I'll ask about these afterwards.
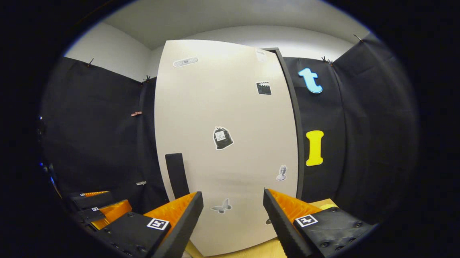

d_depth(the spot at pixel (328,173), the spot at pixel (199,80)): 0.50 meters
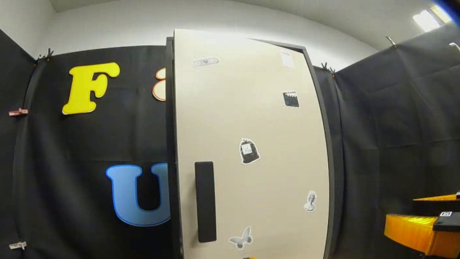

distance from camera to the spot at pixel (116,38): 1.00 meters
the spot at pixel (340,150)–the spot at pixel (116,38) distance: 1.53 meters
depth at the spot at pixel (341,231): 0.97 meters
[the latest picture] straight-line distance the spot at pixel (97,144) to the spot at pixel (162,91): 0.40 meters
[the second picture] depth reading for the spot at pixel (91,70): 0.85 meters
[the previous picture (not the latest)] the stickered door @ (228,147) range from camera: 0.28 meters
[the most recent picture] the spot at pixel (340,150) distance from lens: 1.16 meters
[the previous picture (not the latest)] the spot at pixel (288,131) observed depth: 0.32 meters
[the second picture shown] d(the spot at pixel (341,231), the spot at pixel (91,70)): 1.70 meters
